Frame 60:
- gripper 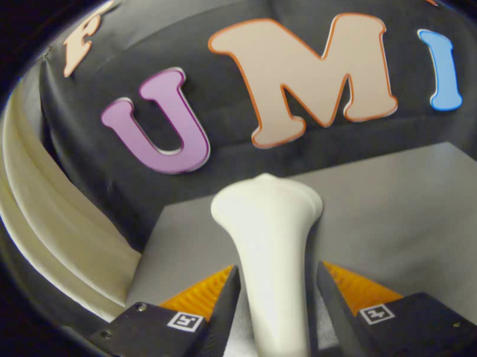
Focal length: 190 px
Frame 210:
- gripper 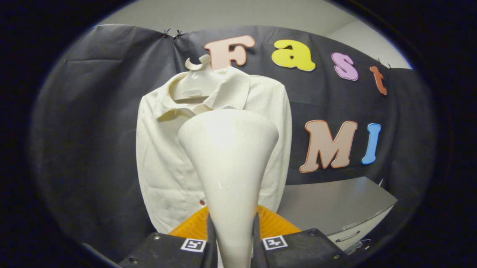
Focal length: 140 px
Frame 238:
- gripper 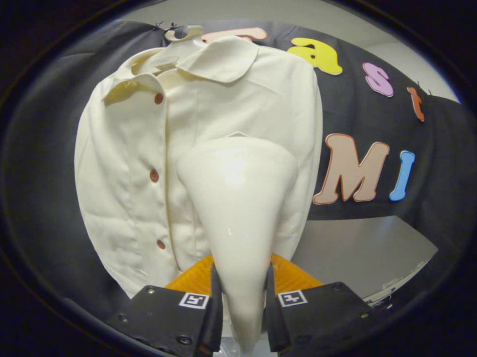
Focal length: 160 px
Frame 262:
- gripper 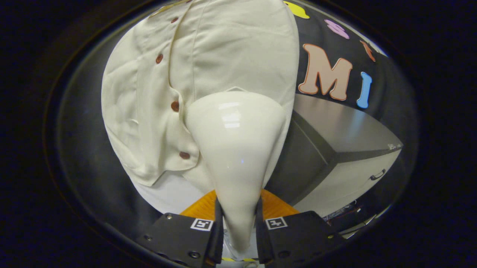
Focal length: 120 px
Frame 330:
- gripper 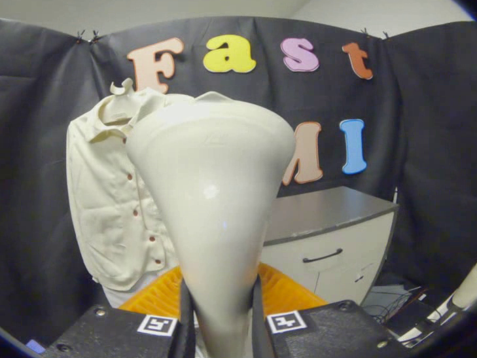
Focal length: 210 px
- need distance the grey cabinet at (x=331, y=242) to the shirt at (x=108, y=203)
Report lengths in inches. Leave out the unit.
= 21.8
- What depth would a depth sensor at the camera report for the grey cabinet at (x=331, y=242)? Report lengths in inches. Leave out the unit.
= 17.9
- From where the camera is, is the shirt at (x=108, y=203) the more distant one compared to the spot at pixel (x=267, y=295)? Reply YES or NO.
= YES
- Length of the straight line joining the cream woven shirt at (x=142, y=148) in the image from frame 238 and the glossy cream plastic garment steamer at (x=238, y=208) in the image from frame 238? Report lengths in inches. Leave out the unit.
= 5.2
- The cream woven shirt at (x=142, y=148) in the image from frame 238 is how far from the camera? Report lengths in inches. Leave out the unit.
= 5.9
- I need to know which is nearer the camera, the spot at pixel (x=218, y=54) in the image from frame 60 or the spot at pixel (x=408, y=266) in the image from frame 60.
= spot at pixel (x=408, y=266) in the image from frame 60
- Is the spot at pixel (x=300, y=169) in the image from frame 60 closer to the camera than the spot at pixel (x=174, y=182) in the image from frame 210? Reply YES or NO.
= NO
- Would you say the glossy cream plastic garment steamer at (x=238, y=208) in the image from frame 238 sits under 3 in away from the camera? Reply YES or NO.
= NO
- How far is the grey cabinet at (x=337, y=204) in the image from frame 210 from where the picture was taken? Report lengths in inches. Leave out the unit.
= 11.9
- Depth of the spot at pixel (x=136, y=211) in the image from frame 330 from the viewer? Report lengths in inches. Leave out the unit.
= 18.2
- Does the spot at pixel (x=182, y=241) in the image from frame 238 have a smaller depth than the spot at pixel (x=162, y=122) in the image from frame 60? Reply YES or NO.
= YES
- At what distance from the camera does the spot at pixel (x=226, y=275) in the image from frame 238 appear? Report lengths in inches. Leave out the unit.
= 3.4
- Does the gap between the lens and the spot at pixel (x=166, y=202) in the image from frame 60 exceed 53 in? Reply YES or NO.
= NO
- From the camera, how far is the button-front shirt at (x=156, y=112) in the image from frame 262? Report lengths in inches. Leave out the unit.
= 4.6
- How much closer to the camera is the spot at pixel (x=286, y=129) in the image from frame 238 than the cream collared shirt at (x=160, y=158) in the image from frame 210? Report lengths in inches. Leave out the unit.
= 4.9
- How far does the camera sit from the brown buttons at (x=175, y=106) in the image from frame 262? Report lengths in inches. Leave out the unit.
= 4.7
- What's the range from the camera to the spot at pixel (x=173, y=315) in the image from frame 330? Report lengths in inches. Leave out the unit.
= 2.9
